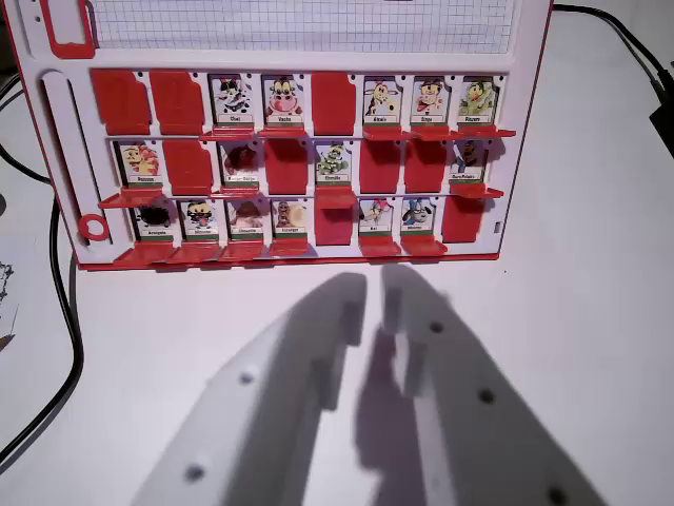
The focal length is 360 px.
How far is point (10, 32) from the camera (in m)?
0.199
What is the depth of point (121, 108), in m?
0.220
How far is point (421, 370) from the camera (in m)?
0.249
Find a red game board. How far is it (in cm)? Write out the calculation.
Location: (295, 158)
Edges: (39, 134), (523, 134)
Span in pixels = 523 − 39 = 484 px
Real span ≈ 30.6 cm
Distance = focal length × real span ÷ span in pixels = 360 × 30.6 ÷ 484 = 22.8 cm
